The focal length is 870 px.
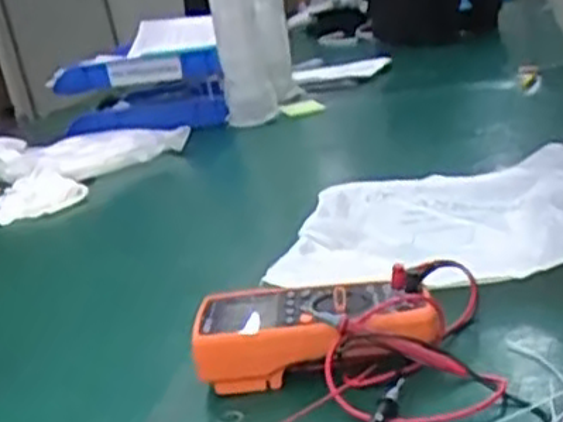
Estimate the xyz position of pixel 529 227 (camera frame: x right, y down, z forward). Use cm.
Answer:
(23.4, 1.5, 80.5)

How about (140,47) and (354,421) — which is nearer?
(354,421)

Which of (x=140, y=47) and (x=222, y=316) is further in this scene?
(x=140, y=47)

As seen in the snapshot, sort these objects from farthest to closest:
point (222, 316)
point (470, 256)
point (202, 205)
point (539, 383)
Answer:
1. point (202, 205)
2. point (470, 256)
3. point (222, 316)
4. point (539, 383)

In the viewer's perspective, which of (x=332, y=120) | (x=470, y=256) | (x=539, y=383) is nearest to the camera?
(x=539, y=383)

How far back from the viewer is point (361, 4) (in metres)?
2.26

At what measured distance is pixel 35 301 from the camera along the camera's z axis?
1.20m

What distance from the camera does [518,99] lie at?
1.30 metres

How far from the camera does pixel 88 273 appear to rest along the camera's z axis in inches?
47.23

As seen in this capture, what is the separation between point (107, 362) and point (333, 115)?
83.3cm

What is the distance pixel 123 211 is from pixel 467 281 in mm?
688

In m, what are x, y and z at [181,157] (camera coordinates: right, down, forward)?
(-0.149, -0.080, 1.351)

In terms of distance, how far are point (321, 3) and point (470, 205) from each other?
172.9 centimetres

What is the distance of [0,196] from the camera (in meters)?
1.20

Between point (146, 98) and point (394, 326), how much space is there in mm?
1136

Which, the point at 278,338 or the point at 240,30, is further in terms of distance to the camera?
the point at 240,30

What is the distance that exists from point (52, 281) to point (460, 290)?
659 mm

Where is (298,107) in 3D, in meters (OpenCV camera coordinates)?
(0.029, -0.173, 1.485)

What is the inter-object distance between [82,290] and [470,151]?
55.9cm

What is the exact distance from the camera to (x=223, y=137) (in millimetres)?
1433

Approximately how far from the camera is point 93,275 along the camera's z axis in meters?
1.20

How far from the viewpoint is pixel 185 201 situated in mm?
1351

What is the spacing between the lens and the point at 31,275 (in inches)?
46.87
